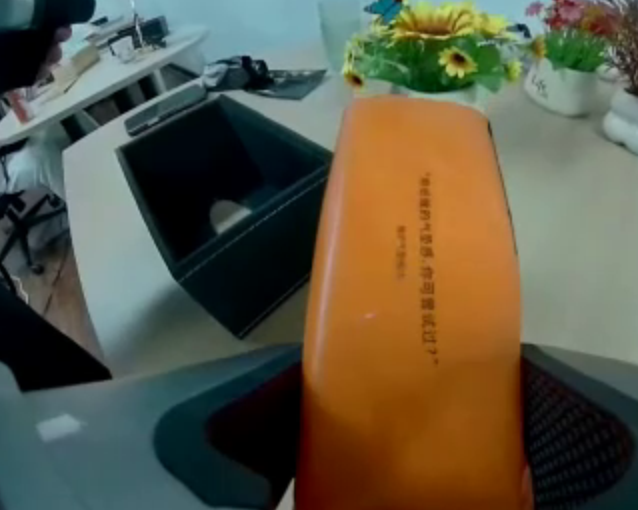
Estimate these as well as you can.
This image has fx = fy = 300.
Along the camera's viewing axis, the pack at <409, 315> is 8 cm out.
The picture puts the spot at <585, 281> at a depth of 20 cm.
The camera sees the spot at <423, 317> at a depth of 8 cm.
The estimated depth of the spot at <405, 395> from the camera is 7 cm.
The nearer to the camera, of the spot at <297, 1> and the spot at <255, 91>, is the spot at <255, 91>.
